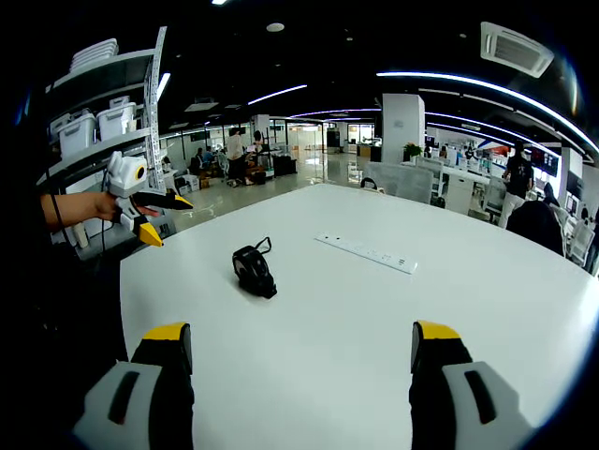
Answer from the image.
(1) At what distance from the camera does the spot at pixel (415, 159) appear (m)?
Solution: 2.68 meters
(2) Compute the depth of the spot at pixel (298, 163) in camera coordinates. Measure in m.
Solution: 5.41 meters
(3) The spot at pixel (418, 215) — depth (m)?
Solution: 0.73 meters
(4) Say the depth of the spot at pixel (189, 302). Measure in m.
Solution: 0.35 meters
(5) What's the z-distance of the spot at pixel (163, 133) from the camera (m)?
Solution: 4.50 meters
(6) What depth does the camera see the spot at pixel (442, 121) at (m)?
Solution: 4.30 meters
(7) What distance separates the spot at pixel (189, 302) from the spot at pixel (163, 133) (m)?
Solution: 6.70 meters
